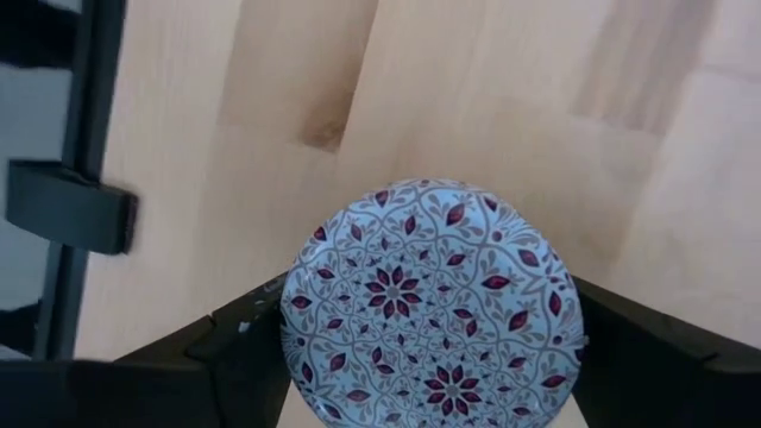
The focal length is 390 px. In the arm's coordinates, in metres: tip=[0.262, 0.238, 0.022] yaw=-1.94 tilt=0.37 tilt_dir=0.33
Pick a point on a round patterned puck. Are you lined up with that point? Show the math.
Round patterned puck: pixel (434, 302)
Where the gripper would land: (419, 281)
Error right in the image ≈ 0.008 m
Error up in the image ≈ 0.004 m
Image right, in the arm's axes = (cos(yaw), sin(yaw)) = (cos(-1.94), sin(-1.94)) = (-0.361, -0.933)
Image up, in the arm's axes = (-sin(yaw), cos(yaw)) = (0.933, -0.361)
Move = error right × image right + error up × image up = 0.008 × (-0.361, -0.933) + 0.004 × (0.933, -0.361) = (0.001, -0.009) m
Target = tip + move = (0.262, 0.238) + (0.001, -0.009) = (0.263, 0.229) m
Distance to move = √(0.001² + (-0.009)²) = 0.009 m
Lined up (within 0.02 m)? 0.009 < 0.02, so yes
